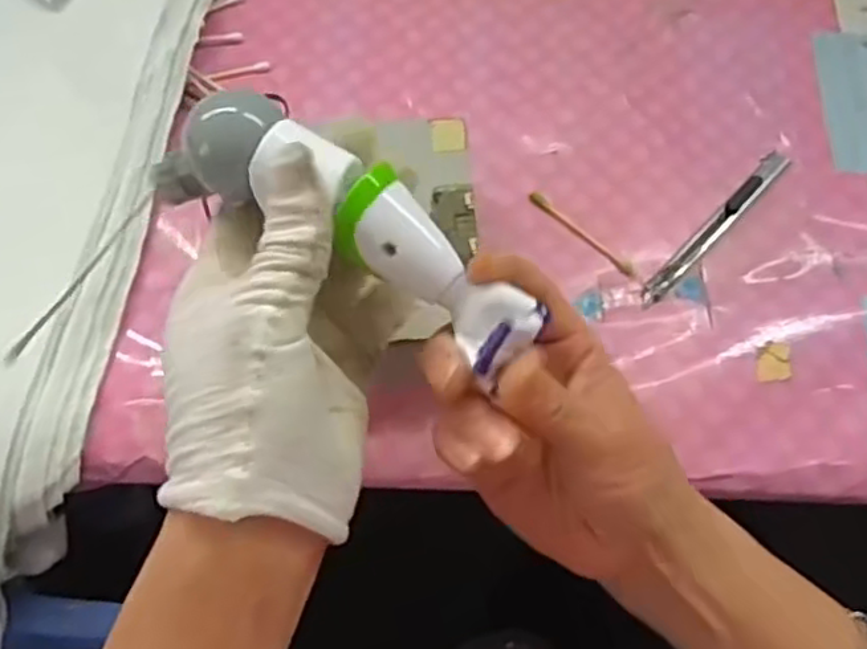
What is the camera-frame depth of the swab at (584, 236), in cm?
45.7
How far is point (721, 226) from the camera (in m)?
0.46
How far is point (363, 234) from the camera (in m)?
0.27
